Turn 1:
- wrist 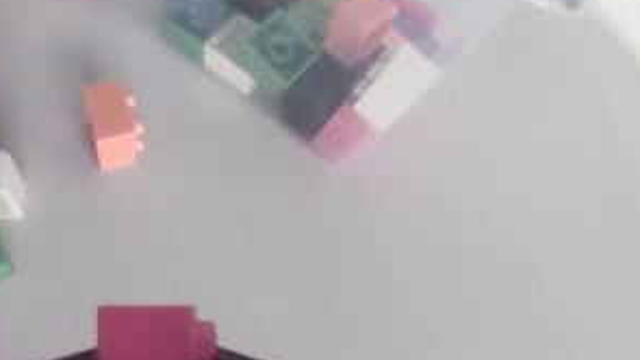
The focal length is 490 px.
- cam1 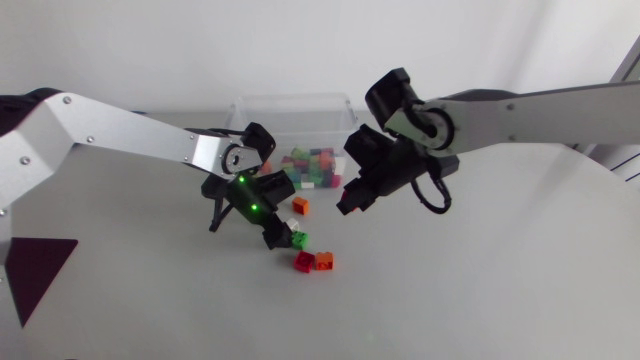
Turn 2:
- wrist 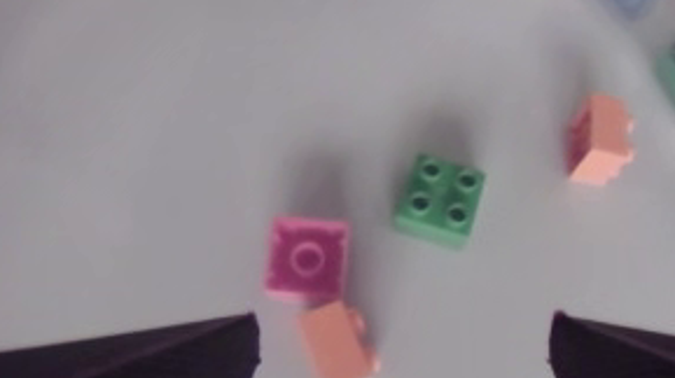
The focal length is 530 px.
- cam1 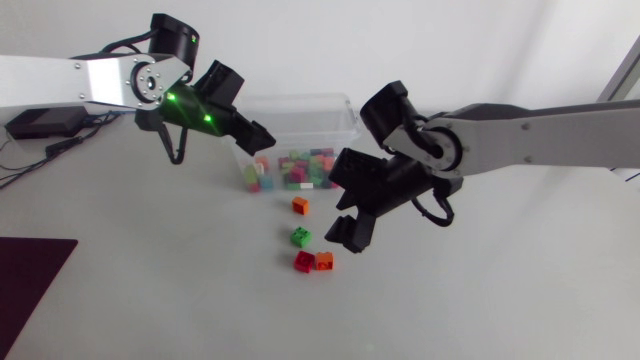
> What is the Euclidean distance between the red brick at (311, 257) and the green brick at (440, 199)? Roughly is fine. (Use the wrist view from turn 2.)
~2 in
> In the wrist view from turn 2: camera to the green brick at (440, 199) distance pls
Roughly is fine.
Estimated at 9 in.
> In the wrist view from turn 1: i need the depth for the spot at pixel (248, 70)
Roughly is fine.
I'd estimate 10 in.
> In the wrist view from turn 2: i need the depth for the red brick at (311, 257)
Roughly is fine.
I'd say 9 in.
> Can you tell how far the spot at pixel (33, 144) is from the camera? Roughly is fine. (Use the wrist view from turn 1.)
Looks like 9 in.
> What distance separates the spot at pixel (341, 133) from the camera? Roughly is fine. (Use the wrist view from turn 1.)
Its depth is about 10 in.
